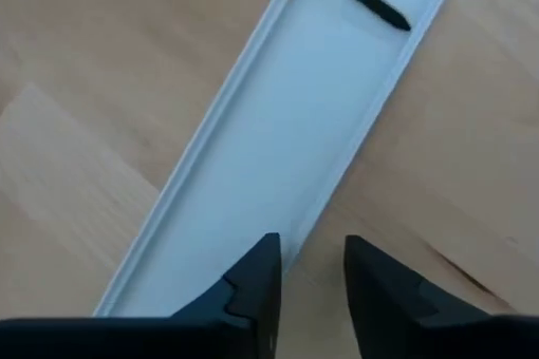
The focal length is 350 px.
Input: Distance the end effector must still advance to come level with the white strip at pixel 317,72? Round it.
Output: I'd say 3 cm.
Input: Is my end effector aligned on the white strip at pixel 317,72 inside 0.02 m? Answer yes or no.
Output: no
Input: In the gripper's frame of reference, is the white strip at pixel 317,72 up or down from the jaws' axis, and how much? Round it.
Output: Shift 5 cm up.
